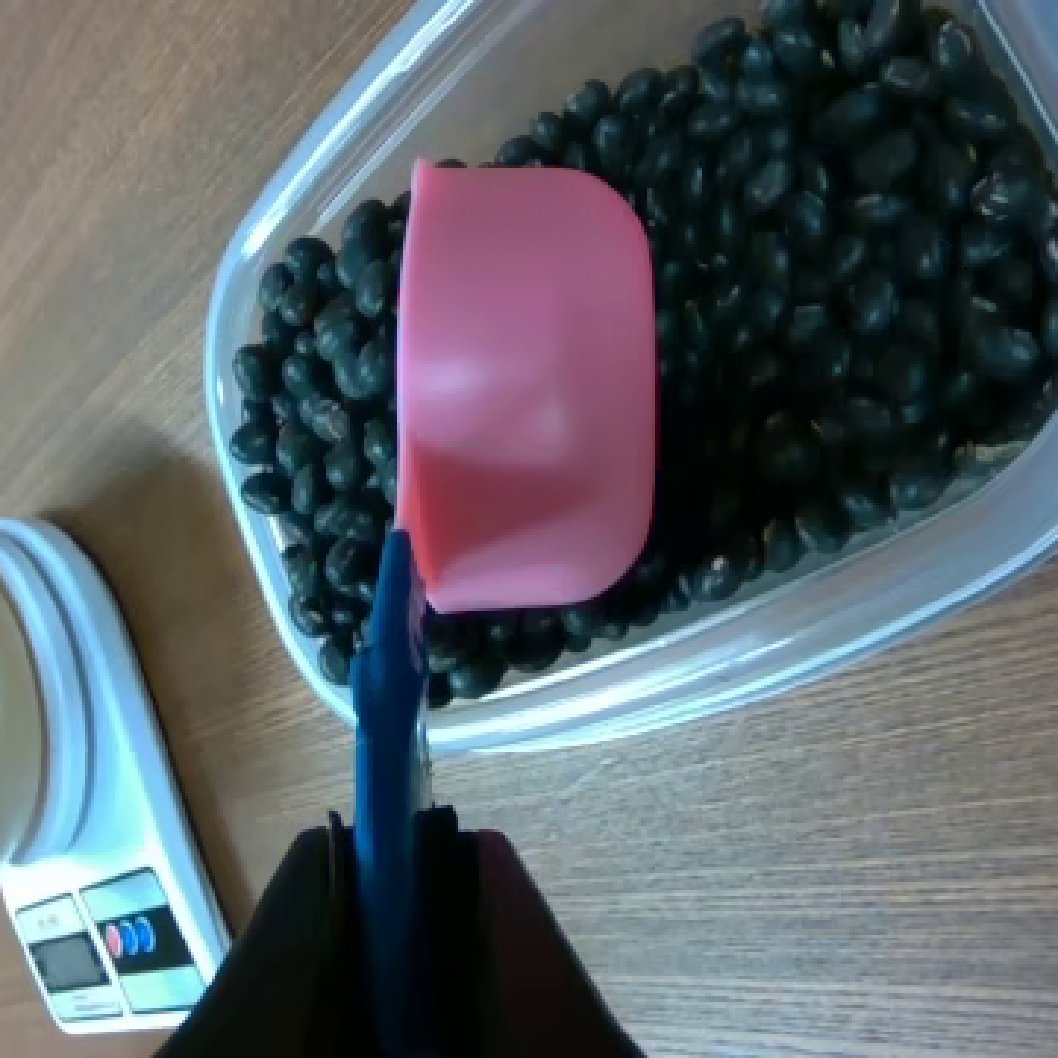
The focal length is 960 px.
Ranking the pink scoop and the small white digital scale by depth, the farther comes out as the small white digital scale.
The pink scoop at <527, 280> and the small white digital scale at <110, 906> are 33.3 cm apart.
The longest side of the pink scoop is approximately 6.4 cm.
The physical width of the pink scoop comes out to 3.6 cm.
